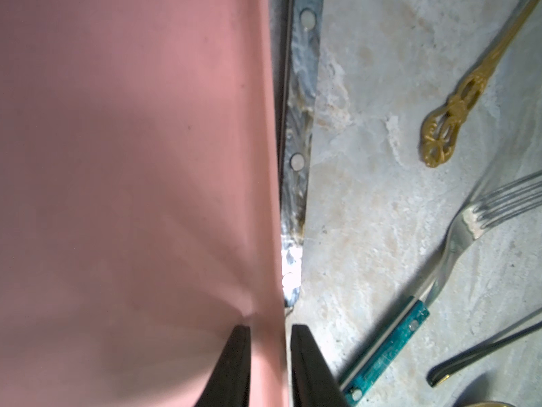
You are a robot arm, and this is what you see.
On which side of the teal handle, right or left as the camera sees it, should a brace go so it doesn't tip when the gripper pulls it sideways?

left

From the camera's view, is it false that the teal handle is to the right of the gripper?

no

Hit the pink tray at 115,259 from its right side, as seen in the image: would it move toward the picture's middle?

no

If a curtain were drawn across the photo starting from the left edge, would the pink tray at 115,259 be hidden before the centre is?

yes

